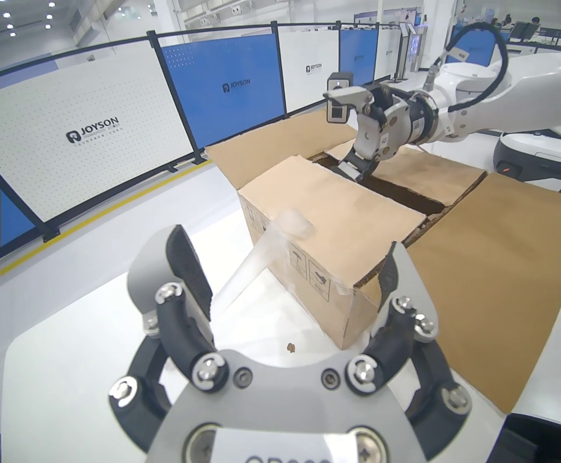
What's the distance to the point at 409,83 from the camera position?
4.24 meters
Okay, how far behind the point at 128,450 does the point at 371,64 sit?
3.62 meters
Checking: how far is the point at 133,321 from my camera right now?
0.36 meters
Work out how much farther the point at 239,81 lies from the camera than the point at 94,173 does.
0.59 meters
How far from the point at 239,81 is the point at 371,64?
3.08 meters
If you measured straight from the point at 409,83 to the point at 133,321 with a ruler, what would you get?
5.86 meters
